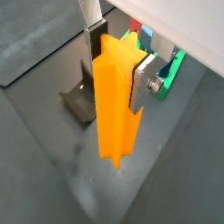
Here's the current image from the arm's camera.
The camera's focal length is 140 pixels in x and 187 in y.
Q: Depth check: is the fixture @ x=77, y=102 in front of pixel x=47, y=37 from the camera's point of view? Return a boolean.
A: True
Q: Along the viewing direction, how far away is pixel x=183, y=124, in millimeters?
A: 448 mm.
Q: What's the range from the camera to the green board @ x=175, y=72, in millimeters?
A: 503 mm.
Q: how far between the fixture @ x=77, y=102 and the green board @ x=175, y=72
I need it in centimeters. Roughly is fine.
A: 35 cm.
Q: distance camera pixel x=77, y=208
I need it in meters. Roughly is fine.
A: 0.34 m.
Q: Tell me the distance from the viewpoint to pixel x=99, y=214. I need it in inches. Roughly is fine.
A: 14 in.
